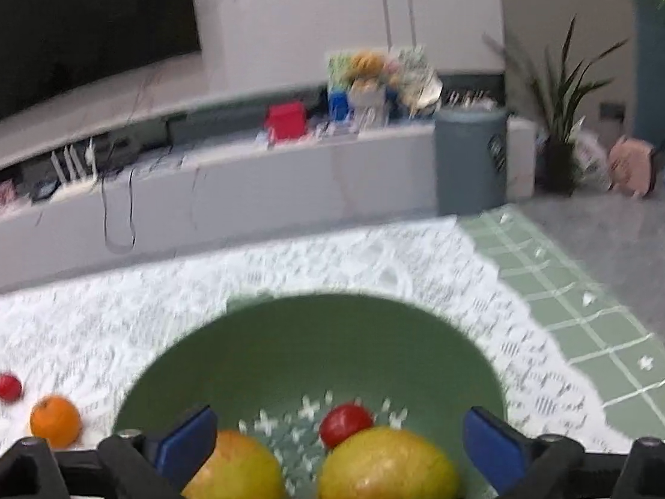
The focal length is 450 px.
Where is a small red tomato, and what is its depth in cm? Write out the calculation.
Position in the image: (346, 419)
Endpoints: (319, 435), (366, 410)
Size in pixels = sqrt((366 - 319)^2 + (435 - 410)^2) = 53 px
Real size ≈ 3.3 cm
Depth = focal length * real size / size in pixels = 450 * 3.3 / 53 = 28.0 cm
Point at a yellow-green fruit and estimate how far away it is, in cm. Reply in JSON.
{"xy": [386, 473], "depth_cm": 19.4}
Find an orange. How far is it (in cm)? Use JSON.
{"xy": [56, 419], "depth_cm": 28.7}
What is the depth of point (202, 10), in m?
1.381
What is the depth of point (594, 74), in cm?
165.5
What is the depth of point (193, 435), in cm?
11.1
